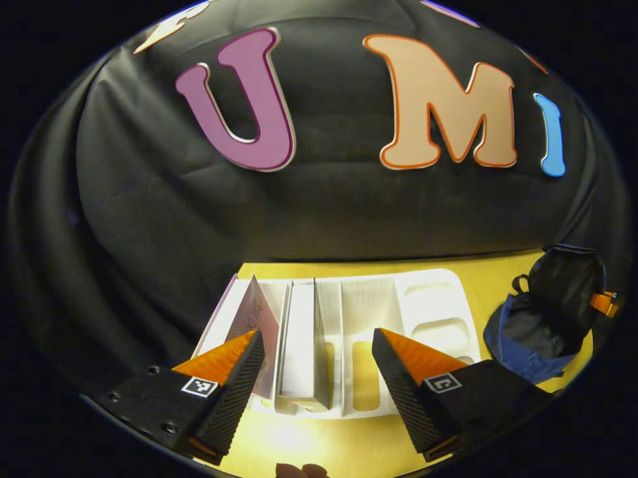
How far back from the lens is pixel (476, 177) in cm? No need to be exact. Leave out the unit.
33
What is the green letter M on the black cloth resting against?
The letter M is actually peach with an orange edge, and it is on the black cloth backdrop.
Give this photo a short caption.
Gripper above a white organizer
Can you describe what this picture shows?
A gripper with two black and orange fingers reaches toward a white divided holder on a yellow surface, with a small dark blue bag to the right and colorful letters on a black cloth behind.
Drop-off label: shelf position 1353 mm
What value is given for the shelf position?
The shelf position is given as 1353 mm.
